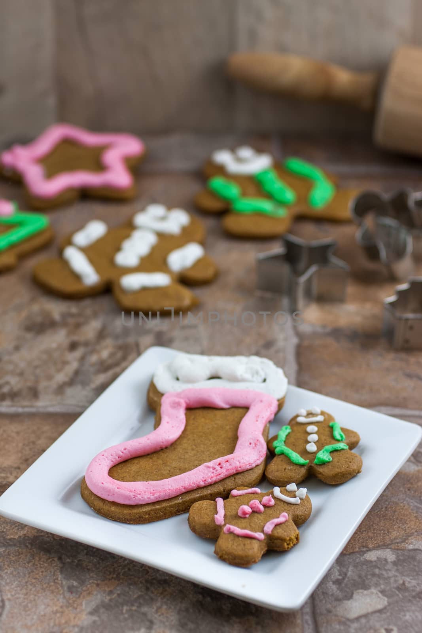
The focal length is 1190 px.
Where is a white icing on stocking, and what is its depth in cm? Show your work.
Pixel: (221, 374)
Edges: (155, 373), (285, 376)
Span in pixels = √((285 - 155)² + (376 - 373)²) = 130 px
True span ≈ 6.7 cm
Depth = focal length × true span / span in pixels = 1190 × 6.7 / 130 = 61.3 cm
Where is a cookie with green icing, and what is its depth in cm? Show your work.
Pixel: (268, 192)
Edges: (199, 192), (351, 200)
Span in pixels = √((351 - 199)² + (200 - 192)²) = 152 px
True span ≈ 10.5 cm
Depth = focal length × true span / span in pixels = 1190 × 10.5 / 152 = 82.2 cm
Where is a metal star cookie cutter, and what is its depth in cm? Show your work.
Pixel: (303, 271)
Edges: (256, 266), (348, 276)
Span in pixels = √((348 - 256)² + (276 - 266)²) = 93 px
True span ≈ 5.6 cm
Depth = focal length × true span / span in pixels = 1190 × 5.6 / 93 = 71.7 cm
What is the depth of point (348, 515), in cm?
54.2
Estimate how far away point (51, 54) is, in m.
0.895
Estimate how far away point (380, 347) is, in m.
0.686
